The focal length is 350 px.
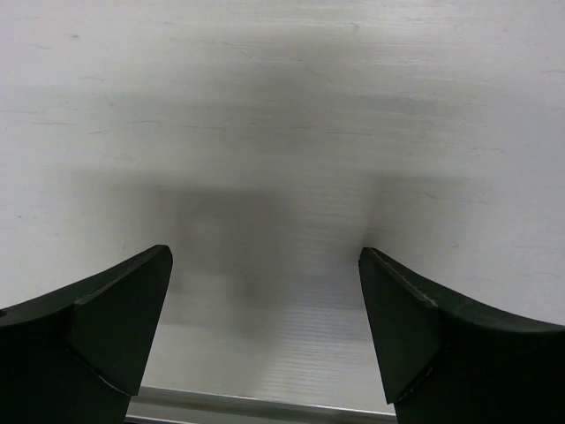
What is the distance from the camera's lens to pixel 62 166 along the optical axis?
0.456ft

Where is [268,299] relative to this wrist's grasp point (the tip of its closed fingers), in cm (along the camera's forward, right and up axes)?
(1.7, 0.2, -2.3)

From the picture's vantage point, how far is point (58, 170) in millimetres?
140

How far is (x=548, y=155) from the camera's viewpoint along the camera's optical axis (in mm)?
115

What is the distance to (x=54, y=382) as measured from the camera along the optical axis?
74mm

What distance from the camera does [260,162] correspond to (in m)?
0.128

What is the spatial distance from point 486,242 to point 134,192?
0.143 meters

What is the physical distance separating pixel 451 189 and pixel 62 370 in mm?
130

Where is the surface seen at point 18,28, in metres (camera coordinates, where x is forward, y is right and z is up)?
(0.112, -0.084, 0.061)

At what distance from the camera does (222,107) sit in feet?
0.389

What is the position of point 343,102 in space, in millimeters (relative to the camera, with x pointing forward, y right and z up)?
(114, 22, 37)

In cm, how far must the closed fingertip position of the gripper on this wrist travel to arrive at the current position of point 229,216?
2.2

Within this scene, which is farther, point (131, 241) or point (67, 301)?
point (131, 241)

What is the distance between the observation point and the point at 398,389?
10.3 cm

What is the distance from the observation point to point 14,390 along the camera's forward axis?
0.065 m

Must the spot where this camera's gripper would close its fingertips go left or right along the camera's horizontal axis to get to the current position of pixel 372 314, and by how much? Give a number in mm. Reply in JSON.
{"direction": "right", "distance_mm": 42}

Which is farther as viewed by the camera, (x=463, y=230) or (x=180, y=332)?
(x=180, y=332)

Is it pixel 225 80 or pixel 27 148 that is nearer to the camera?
pixel 225 80

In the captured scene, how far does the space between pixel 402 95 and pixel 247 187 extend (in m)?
0.063

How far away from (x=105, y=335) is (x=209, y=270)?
0.067 metres

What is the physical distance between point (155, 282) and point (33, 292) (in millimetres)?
98

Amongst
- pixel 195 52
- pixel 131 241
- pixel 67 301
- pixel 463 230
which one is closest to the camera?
pixel 67 301

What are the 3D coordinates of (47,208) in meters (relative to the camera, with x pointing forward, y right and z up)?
(0.152, -0.101, 0.003)

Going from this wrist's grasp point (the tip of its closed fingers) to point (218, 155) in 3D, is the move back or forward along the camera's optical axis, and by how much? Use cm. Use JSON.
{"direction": "back", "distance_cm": 2.1}

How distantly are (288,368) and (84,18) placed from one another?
0.607 feet

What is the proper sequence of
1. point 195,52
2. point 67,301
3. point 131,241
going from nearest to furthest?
point 67,301, point 195,52, point 131,241

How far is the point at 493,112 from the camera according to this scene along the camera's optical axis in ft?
0.360
